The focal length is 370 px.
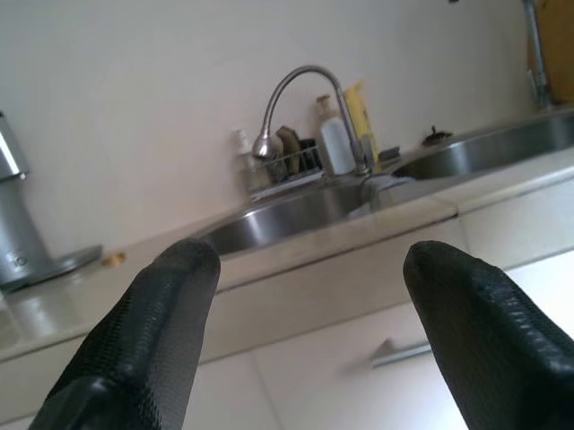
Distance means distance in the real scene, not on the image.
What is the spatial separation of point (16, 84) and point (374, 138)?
2.885 feet

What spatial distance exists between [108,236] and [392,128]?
776 millimetres

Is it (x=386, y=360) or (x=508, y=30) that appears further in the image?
(x=508, y=30)

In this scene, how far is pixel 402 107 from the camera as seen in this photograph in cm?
88.5

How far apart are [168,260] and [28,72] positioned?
1.053 meters

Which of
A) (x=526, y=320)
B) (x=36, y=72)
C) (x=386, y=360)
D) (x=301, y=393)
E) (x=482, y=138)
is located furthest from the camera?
(x=36, y=72)

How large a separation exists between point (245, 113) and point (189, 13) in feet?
0.851

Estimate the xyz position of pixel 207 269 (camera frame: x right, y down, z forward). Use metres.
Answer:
(-0.021, 0.014, 0.094)

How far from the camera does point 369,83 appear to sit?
2.871 ft

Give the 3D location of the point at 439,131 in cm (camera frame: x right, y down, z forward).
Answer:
(35.6, -19.9, 86.5)

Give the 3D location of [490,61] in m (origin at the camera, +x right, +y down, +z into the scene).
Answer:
(0.478, -0.368, 0.865)

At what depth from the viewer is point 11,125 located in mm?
890

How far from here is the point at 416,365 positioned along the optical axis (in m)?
0.385

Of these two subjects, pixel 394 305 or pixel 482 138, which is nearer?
pixel 394 305

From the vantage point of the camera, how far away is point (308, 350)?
384mm

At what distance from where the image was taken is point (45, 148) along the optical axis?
900mm

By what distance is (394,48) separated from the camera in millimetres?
860

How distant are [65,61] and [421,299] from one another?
1037 mm

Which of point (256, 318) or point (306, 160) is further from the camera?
point (306, 160)

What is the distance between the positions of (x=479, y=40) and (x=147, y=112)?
813mm

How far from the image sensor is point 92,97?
34.58 inches

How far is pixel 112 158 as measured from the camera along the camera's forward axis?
2.967 ft

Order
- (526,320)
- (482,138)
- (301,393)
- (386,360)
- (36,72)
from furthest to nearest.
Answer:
(36,72) → (482,138) → (301,393) → (386,360) → (526,320)
